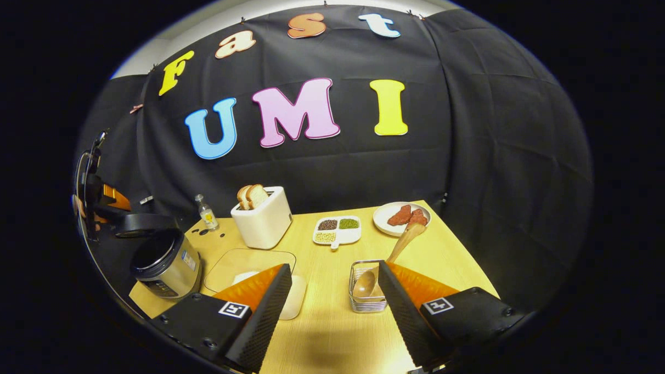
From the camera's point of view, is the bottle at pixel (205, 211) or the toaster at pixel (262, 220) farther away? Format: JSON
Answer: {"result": "bottle"}
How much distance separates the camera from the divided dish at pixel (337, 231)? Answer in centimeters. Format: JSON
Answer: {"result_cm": 55.4}
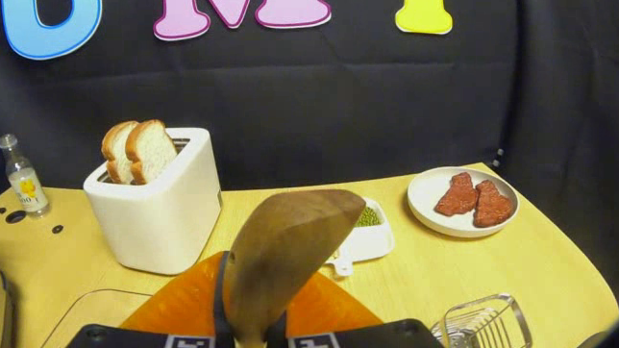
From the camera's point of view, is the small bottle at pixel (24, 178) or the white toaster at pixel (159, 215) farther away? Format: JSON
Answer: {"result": "small bottle"}
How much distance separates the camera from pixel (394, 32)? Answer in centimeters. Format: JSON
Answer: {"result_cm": 58.8}
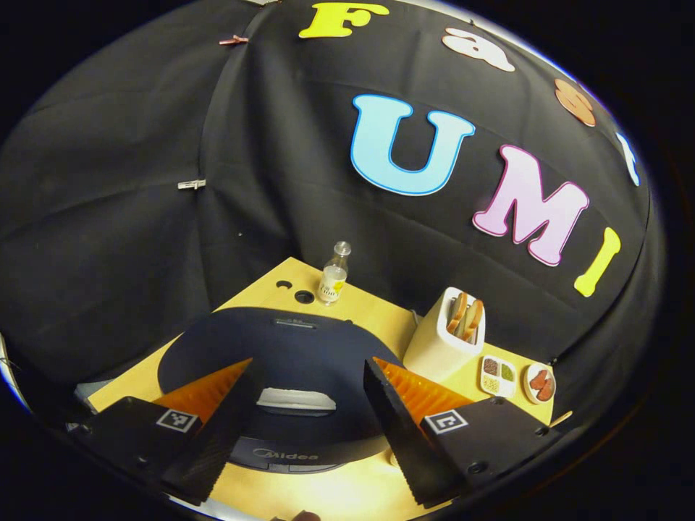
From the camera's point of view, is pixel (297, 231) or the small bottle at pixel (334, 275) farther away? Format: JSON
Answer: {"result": "pixel (297, 231)"}
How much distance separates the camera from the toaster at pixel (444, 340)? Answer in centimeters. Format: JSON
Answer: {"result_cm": 39.6}
